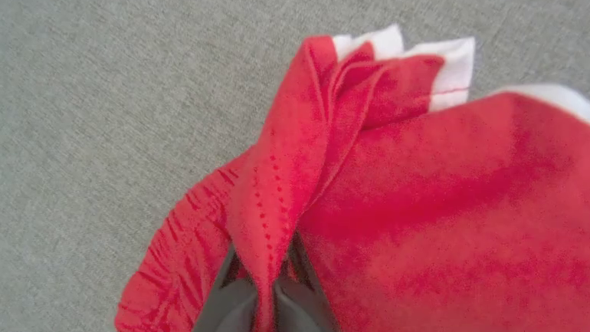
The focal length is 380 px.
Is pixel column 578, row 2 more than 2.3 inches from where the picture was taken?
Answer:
yep
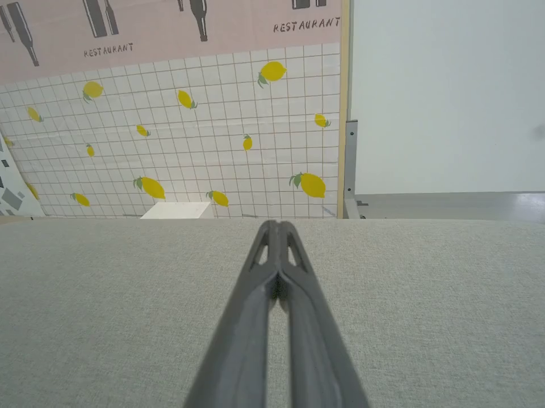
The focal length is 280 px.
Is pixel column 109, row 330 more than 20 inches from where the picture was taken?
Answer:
nope
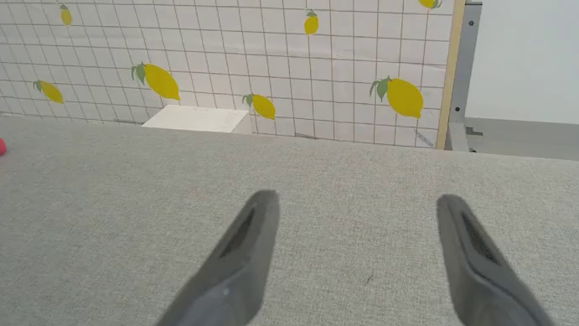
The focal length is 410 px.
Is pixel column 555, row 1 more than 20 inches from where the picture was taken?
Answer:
yep
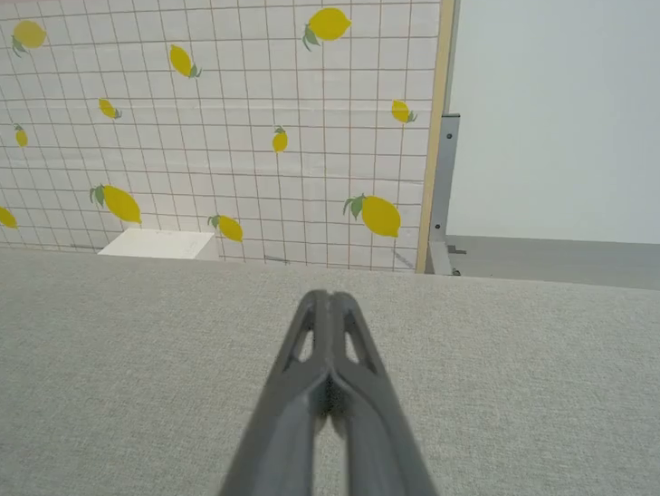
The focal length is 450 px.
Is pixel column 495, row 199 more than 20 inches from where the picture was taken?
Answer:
yep
